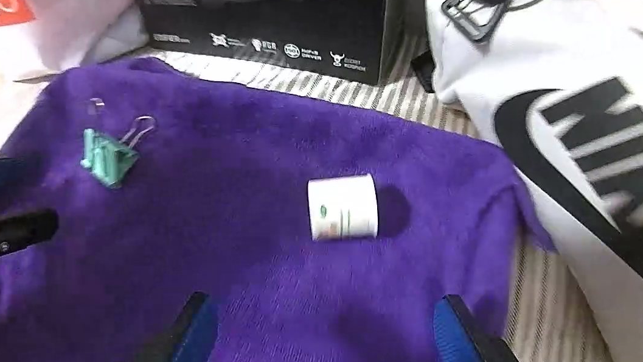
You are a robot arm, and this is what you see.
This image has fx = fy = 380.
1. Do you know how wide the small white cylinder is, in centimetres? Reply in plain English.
3 cm or so.
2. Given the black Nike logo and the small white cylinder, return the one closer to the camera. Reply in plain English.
The black Nike logo.
